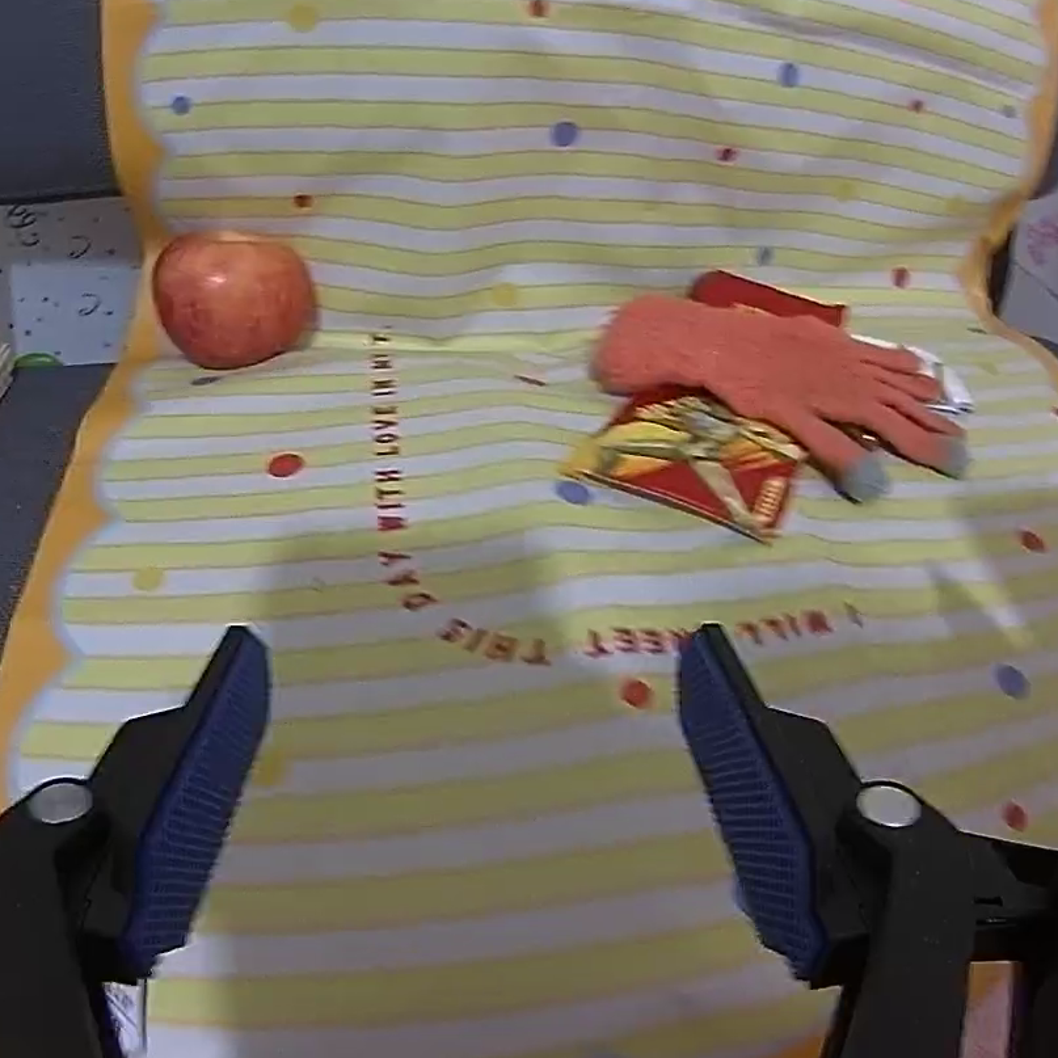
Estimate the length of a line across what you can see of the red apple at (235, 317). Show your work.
True size ≈ 6.5 cm
Edge pixels: (235, 235), (235, 369)
Size in the image = 369 − 235 = 134 px
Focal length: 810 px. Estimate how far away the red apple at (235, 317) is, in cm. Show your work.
Depth = focal length × true size / size in the image = 810 × 6.5 / 134 = 39.3 cm
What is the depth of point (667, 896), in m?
0.187
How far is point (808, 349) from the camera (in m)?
0.374
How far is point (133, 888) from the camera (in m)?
0.065
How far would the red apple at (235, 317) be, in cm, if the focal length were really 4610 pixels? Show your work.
Depth = focal length × true size / size in the image = 4610 × 6.5 / 134 = 223.6 cm
